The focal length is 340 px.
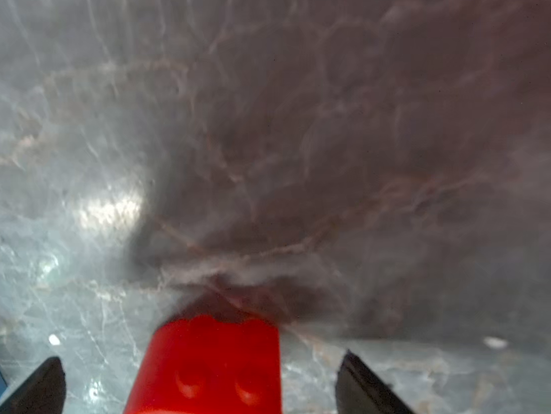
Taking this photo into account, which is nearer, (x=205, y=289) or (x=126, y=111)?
(x=126, y=111)

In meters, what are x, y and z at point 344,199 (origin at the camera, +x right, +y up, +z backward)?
(0.017, 0.002, -0.097)

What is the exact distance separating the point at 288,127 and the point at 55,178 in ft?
0.232

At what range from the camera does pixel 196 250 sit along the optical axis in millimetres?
103

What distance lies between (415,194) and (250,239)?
0.146 feet

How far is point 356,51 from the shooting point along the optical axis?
82 millimetres

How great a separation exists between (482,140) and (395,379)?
7.5 cm

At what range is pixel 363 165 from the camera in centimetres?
9.3

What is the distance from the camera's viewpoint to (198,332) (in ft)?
0.346

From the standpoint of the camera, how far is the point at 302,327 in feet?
0.379

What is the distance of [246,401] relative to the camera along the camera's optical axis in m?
0.090

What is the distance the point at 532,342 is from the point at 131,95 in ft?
0.427

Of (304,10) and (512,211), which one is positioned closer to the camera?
(304,10)

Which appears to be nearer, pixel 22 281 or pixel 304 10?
pixel 304 10

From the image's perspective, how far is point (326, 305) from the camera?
112mm

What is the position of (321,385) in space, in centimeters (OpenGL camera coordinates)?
(1.4, -5.7, -12.7)

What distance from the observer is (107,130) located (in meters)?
0.086

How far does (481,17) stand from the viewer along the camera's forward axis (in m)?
0.081

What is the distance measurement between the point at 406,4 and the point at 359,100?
0.020 m

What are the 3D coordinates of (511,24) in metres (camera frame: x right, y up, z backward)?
(0.047, 0.036, -0.082)

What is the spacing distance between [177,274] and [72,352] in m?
0.060
